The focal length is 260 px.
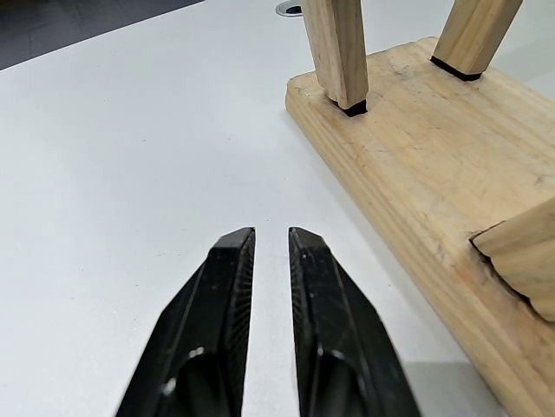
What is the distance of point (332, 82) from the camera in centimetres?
16.2

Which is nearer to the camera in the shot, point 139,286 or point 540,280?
point 540,280

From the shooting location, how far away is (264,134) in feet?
0.70

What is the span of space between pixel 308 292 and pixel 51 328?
0.15 meters

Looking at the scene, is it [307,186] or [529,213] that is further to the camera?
[307,186]

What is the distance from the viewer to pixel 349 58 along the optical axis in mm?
142

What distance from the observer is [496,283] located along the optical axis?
108 mm

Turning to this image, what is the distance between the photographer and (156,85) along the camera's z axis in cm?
27.2

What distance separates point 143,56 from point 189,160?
0.20 metres

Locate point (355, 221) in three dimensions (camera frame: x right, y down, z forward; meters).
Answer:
(0.047, -0.001, 0.161)

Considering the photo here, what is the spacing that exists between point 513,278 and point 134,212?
20.7 cm

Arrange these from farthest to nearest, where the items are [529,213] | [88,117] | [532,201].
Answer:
[88,117] → [532,201] → [529,213]

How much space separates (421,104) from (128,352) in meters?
0.23

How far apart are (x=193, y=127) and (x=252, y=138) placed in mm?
56

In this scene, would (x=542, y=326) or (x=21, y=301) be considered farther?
(x=21, y=301)

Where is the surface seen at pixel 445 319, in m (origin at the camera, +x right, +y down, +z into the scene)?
(0.077, 0.045, 0.122)

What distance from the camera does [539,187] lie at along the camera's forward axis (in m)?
0.13

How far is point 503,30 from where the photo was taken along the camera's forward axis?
16.0 centimetres

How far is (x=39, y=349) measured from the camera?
0.444 feet

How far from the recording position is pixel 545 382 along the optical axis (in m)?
0.09

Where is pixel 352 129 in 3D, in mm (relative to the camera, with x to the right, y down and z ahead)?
(48, -61, 170)

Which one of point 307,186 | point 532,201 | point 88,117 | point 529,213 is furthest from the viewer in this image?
point 88,117

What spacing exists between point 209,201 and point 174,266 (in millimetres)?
49
